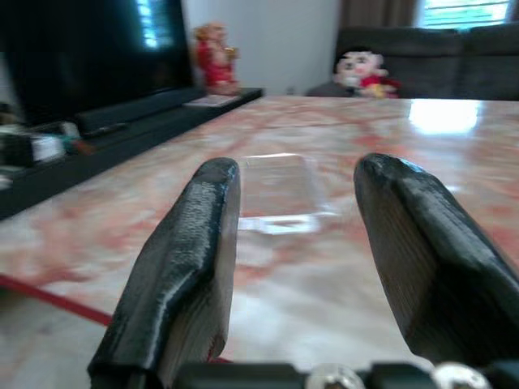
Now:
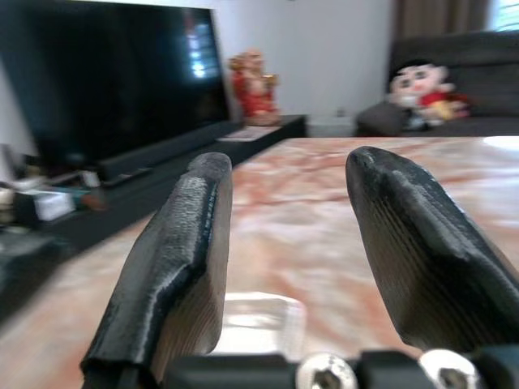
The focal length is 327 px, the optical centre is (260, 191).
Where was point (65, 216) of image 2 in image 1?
[58, 158]
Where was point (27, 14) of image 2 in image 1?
out of view
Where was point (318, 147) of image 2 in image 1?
[286, 107]
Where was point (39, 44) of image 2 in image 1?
out of view
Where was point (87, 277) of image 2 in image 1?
[143, 177]
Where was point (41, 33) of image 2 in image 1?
out of view
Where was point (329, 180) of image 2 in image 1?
[303, 127]
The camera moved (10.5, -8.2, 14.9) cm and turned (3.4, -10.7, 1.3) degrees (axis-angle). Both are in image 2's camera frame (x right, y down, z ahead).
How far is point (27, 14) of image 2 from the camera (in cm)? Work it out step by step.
Same point in image 1: out of view, so can't triangulate
Depth by eye ≈ 86.9 cm
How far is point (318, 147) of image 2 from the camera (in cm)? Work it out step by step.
Same point in image 1: (286, 107)
Lens distortion: small
With the camera's turn undone = (286, 107) rotated by (-3.4, 10.7, -1.3) degrees = (347, 124)
Disparity in x = 347 − 318 = 29 px
Pixels from centre = 347 − 260 = 87 px
Depth = (focal length × move right − pixels from centre × move ahead) / disparity = (327 × 10.5 − 87 × 14.9) / 29 = (3433.5 − 1296.3) / 29 = 2137.2 / 29 = 73.7 cm
